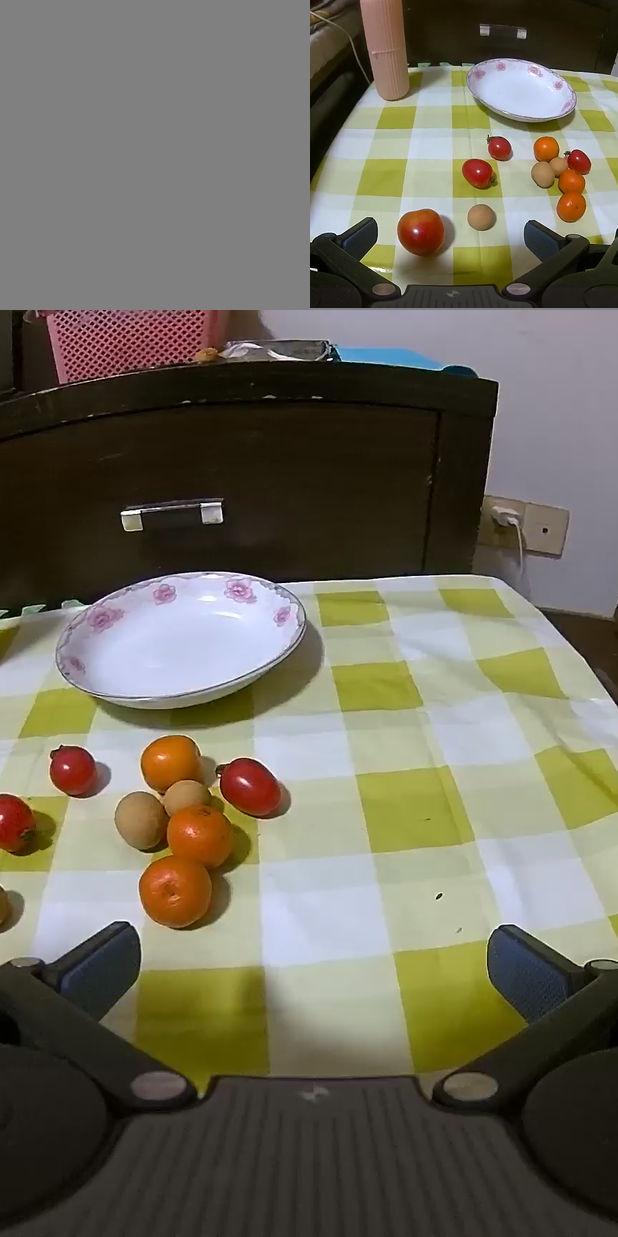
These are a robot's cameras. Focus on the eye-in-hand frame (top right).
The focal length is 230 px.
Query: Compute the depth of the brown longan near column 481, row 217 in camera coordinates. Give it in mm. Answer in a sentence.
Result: From the viewpoint of this photo, the brown longan near column 481, row 217 is 215 millimetres away.
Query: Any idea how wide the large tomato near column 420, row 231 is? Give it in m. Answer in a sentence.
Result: The physical width of the large tomato near column 420, row 231 comes out to 0.041 metres.
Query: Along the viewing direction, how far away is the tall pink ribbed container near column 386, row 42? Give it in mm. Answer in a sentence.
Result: The camera sees the tall pink ribbed container near column 386, row 42 at a depth of 280 millimetres.
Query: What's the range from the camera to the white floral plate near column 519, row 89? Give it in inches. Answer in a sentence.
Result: From the viewpoint of this photo, the white floral plate near column 519, row 89 is 14.8 inches away.
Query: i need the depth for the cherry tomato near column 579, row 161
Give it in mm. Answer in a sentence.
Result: The cherry tomato near column 579, row 161 sits 259 millimetres from the camera.
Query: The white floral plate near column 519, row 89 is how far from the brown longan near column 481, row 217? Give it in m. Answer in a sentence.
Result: The Euclidean distance from the brown longan near column 481, row 217 to the white floral plate near column 519, row 89 measures 0.264 metres.
